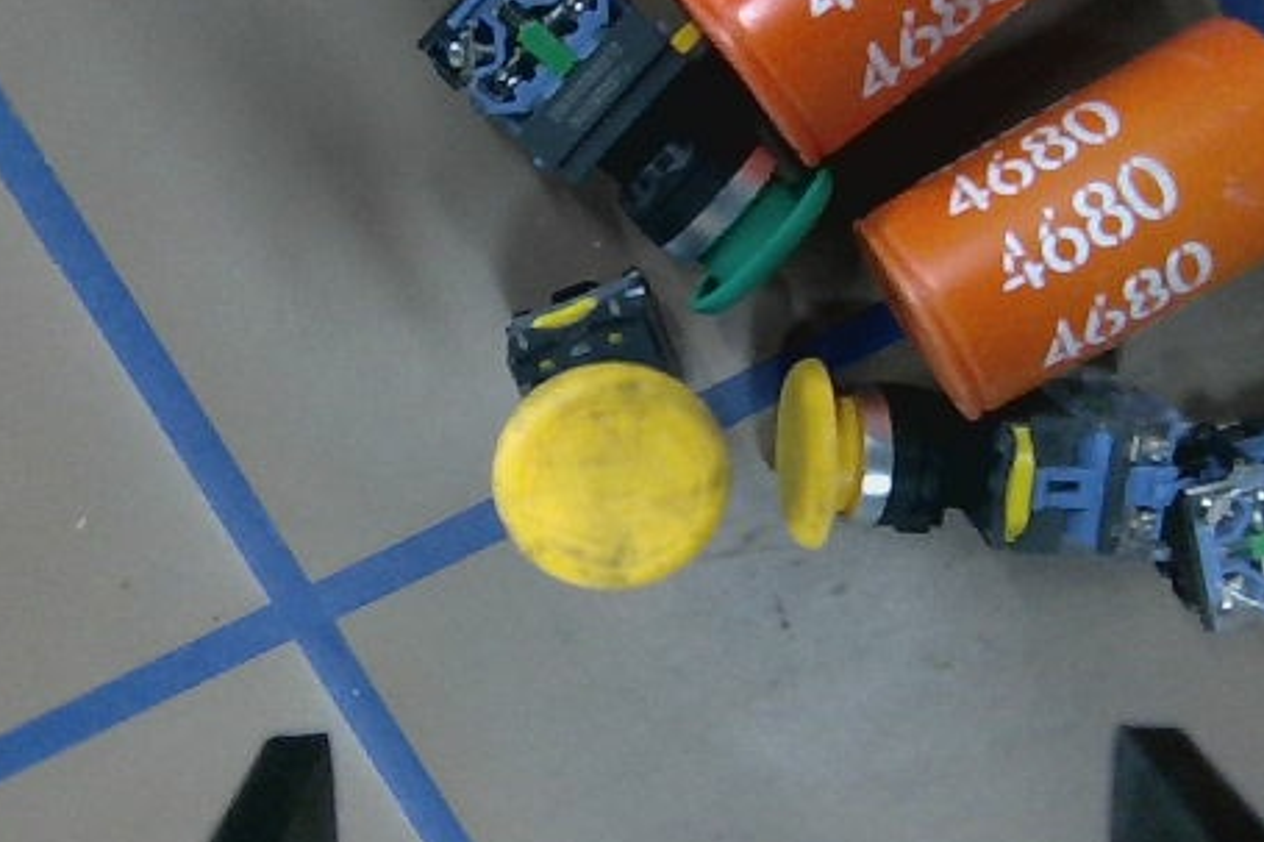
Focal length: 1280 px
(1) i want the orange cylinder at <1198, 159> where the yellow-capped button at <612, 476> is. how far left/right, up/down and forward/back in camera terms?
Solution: Left: 10.4 centimetres, down: 5.3 centimetres, back: 2.4 centimetres.
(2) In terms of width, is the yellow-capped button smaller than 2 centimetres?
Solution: Nope.
